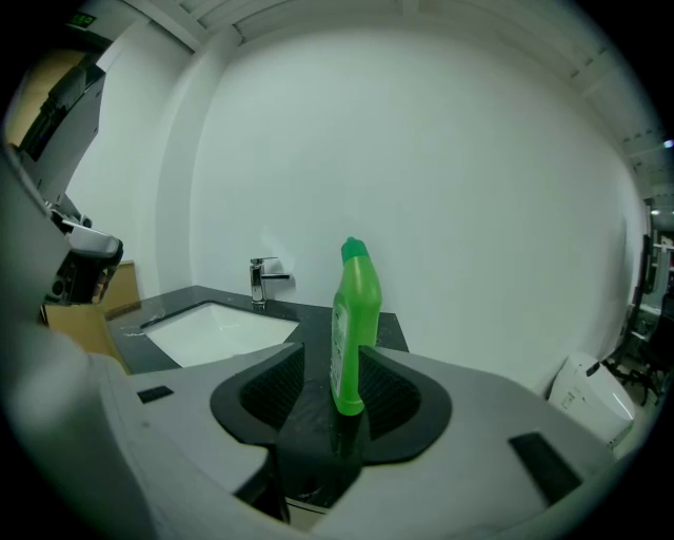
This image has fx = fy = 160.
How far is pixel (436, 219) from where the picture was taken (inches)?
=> About 18.1 inches
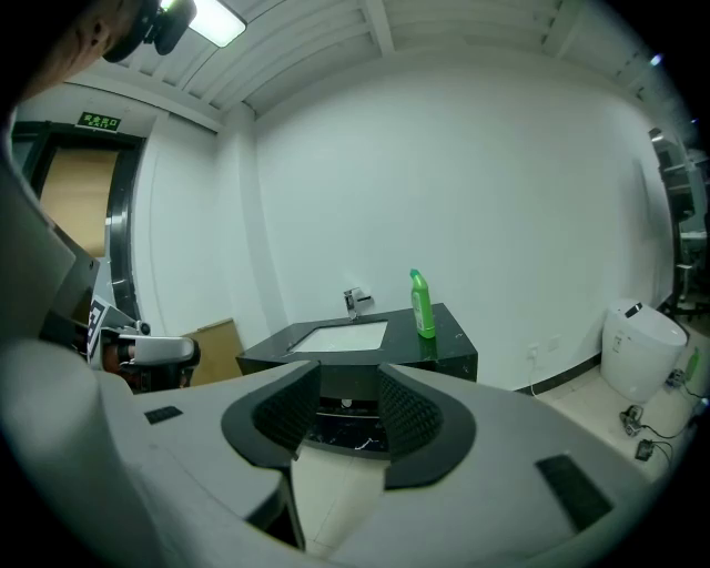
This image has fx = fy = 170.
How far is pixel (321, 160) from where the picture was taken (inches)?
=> About 36.7 inches
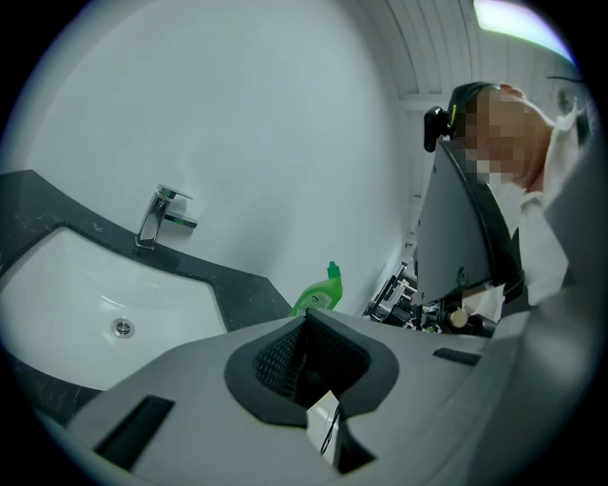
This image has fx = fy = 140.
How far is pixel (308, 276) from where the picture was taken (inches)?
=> About 36.0 inches
